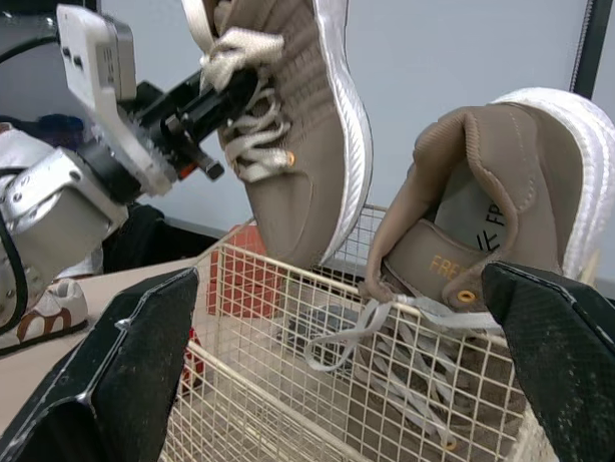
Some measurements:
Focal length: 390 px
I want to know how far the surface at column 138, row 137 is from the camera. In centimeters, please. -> 21.8 centimeters
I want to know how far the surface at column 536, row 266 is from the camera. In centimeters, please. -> 16.5 centimeters
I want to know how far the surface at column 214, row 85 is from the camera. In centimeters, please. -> 23.5 centimeters
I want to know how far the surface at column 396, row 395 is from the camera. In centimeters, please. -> 22.0 centimeters
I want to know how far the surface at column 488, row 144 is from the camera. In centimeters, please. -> 15.6 centimeters
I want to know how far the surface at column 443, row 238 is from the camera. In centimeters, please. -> 20.5 centimeters
